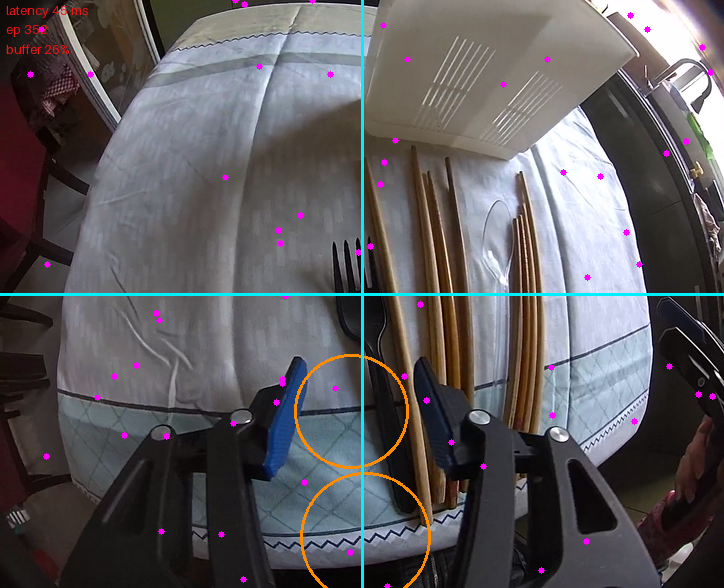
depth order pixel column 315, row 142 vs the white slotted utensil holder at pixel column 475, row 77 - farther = pixel column 315, row 142
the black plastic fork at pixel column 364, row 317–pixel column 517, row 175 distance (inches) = 7
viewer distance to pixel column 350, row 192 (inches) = 6
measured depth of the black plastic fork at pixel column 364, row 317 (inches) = 6
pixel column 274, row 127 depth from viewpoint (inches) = 6
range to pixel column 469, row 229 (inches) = 7
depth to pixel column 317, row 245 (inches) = 6
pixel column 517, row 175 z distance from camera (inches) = 8
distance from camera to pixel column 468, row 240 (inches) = 7
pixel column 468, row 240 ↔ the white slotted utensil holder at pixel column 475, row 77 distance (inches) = 4
